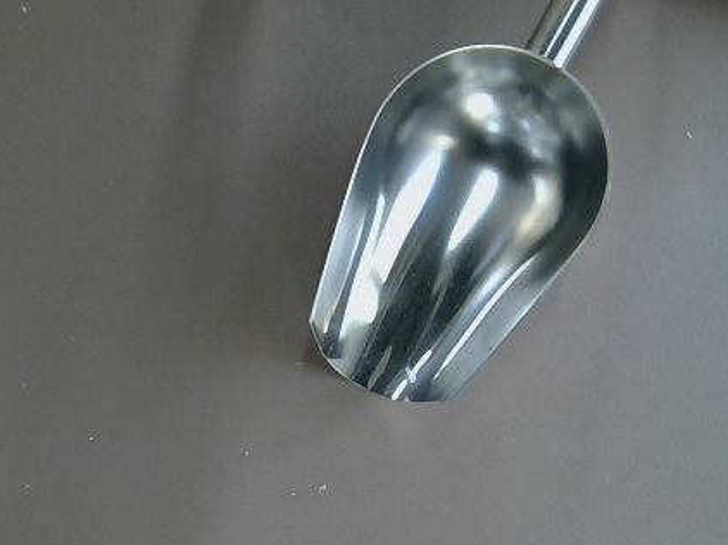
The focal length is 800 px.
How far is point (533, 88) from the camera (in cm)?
31.9
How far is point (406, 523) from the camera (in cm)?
35.0
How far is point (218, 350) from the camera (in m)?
0.349
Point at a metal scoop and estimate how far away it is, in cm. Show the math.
Position in the image: (461, 221)
Opposite edges: (395, 399), (544, 13)
Apparent span = sqrt((544 - 395)^2 + (399 - 13)^2) = 414 px
Actual span: about 16.8 cm
Distance from the camera = focal length * actual span / apparent span = 800 * 16.8 / 414 = 32.5 cm
